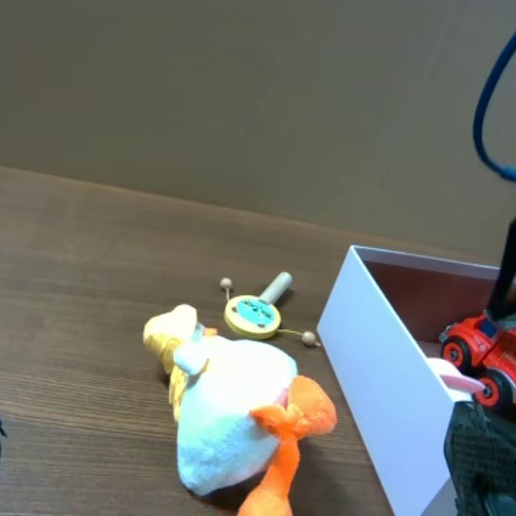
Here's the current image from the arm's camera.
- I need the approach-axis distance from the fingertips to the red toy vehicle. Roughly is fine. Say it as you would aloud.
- Nine inches
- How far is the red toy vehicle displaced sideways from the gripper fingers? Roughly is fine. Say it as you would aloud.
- Right by nine inches
